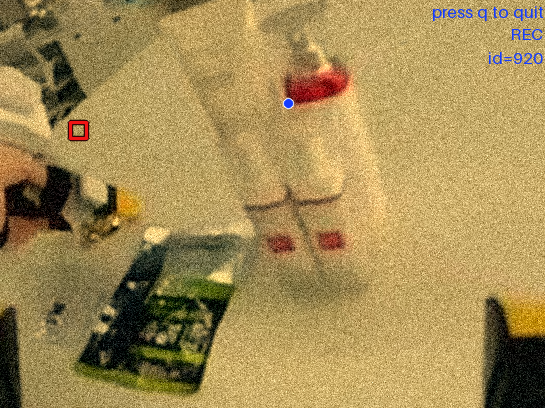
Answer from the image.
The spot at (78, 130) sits 0.762 m from the camera.
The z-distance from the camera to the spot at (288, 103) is 0.250 m.
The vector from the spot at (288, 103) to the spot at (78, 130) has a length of 0.641 m.
